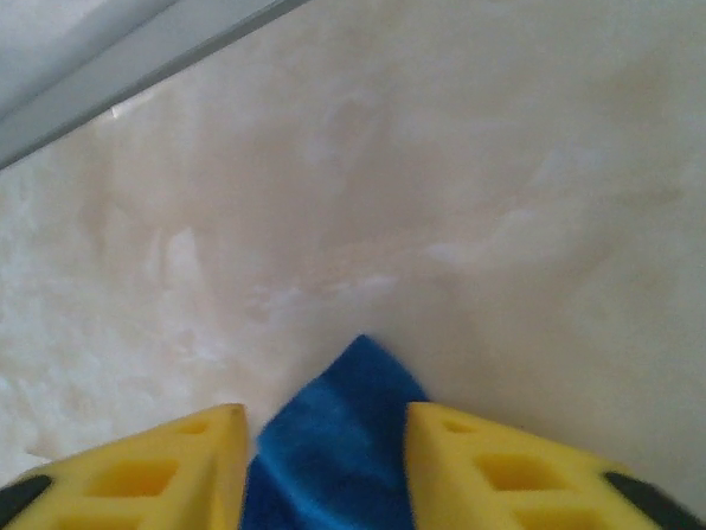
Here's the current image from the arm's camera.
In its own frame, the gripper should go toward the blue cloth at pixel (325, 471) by 0.1 cm to the left and 1.1 cm down.
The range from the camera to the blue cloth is 9.7 cm.
